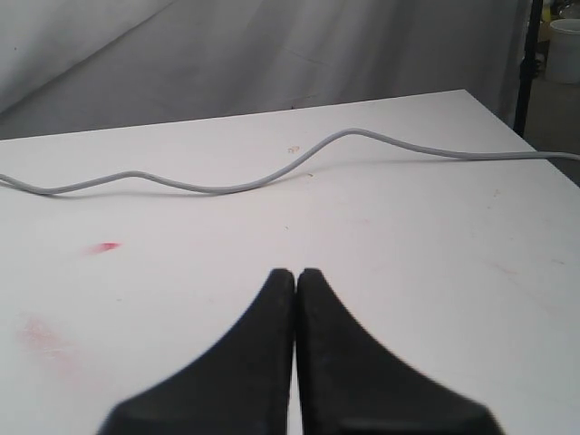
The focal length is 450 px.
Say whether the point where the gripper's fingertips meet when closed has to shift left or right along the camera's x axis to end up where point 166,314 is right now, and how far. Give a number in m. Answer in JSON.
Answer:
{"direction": "left", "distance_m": 0.100}

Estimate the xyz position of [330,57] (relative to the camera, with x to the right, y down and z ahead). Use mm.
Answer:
(87, -299, 943)

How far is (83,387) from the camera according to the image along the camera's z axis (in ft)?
1.018

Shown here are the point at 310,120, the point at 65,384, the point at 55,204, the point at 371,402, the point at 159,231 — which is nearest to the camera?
the point at 371,402

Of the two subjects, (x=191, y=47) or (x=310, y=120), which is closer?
(x=310, y=120)

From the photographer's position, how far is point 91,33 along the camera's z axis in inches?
33.35

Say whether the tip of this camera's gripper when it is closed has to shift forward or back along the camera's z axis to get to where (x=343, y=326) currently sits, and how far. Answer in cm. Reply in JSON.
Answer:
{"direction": "back", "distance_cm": 3.5}

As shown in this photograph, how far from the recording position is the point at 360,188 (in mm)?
490

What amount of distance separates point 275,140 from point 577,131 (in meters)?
2.148

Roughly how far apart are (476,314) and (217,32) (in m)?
0.745

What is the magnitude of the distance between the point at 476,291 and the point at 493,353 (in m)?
0.058

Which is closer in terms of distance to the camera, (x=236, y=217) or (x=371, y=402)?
(x=371, y=402)

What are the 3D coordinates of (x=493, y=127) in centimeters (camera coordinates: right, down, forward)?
(26.4, -9.4, 58.2)

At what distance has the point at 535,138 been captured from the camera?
7.130 feet

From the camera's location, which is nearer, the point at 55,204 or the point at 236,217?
the point at 236,217

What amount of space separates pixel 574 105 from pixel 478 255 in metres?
2.527

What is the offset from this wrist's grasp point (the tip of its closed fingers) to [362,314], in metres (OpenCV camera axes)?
(0.055, 0.054, 0.224)

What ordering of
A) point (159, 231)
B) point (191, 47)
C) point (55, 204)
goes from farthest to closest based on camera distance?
point (191, 47), point (55, 204), point (159, 231)

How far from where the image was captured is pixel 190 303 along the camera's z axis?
36.7cm

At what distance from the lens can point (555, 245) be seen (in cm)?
39.2

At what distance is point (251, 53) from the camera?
36.19 inches

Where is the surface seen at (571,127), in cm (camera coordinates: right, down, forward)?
(139.8, -35.8, 223.3)

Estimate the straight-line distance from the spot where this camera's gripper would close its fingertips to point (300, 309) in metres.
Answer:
0.024

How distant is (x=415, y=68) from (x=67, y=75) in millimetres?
716

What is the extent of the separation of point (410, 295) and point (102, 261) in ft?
0.914

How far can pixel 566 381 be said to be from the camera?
11.32 inches

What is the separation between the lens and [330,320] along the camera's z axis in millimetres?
88
